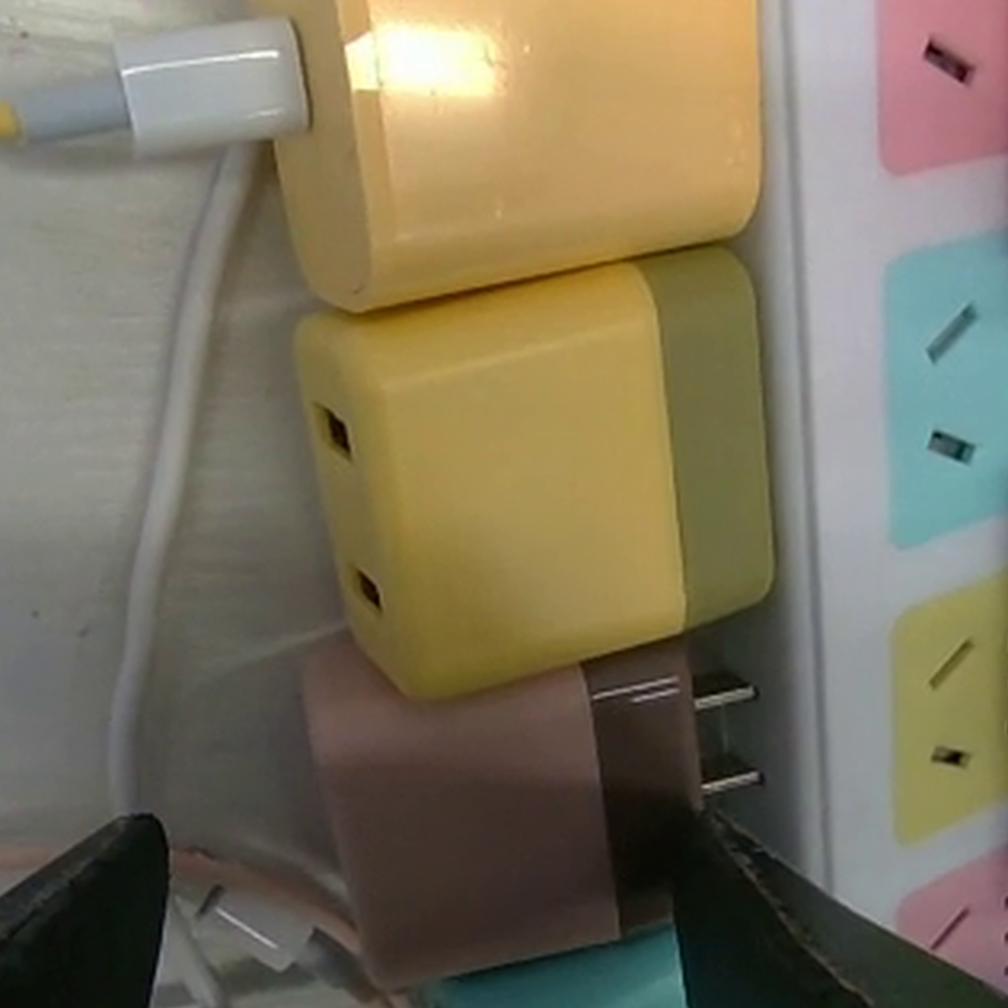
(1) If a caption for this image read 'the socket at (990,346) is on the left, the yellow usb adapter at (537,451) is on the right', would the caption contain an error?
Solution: yes
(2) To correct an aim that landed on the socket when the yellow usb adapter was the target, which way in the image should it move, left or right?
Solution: left
